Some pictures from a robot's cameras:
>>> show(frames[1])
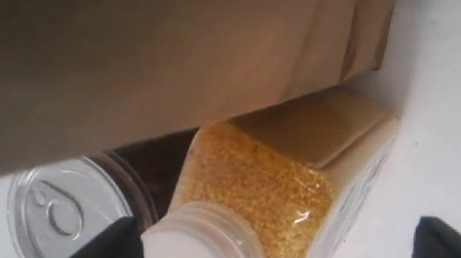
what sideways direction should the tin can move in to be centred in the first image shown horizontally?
right

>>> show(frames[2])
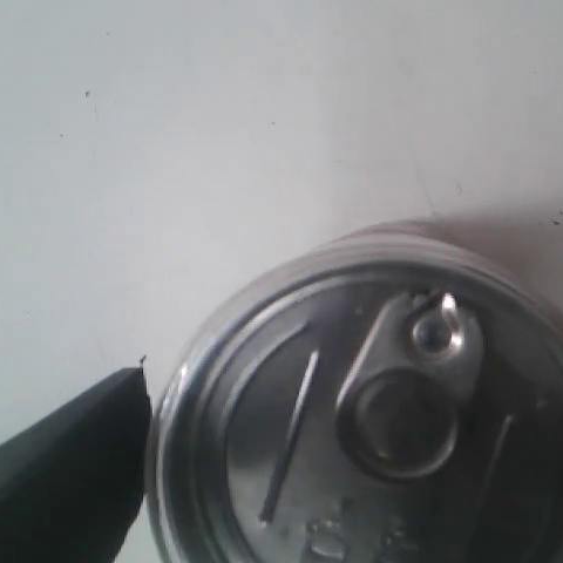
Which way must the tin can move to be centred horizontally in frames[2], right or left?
left

